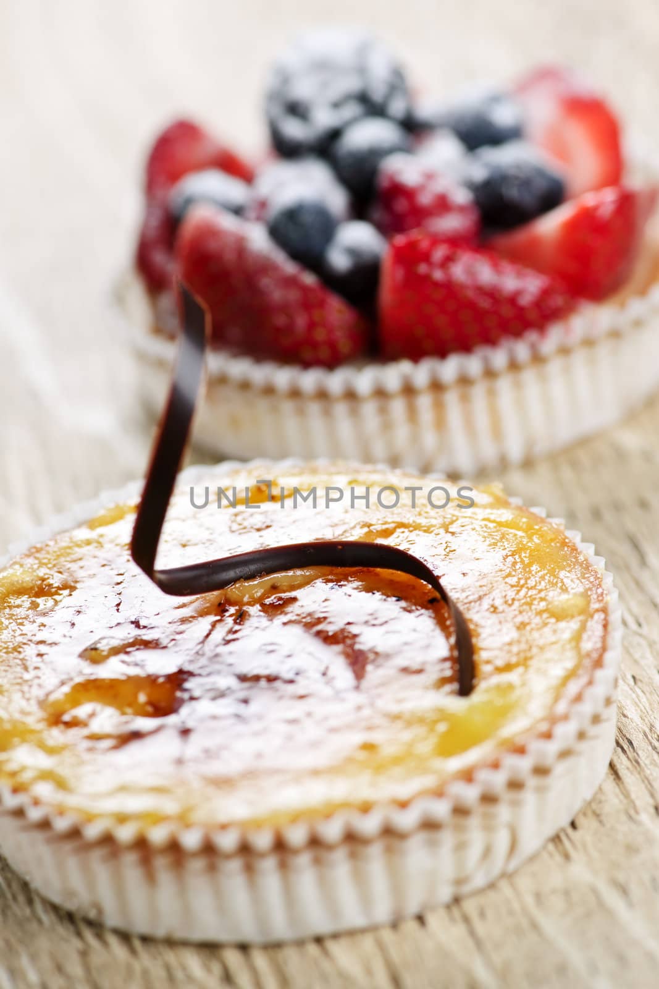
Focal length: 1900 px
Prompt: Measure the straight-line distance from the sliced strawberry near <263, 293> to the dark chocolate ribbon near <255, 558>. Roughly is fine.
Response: About 7cm

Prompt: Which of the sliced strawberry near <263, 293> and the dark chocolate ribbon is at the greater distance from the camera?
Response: The sliced strawberry

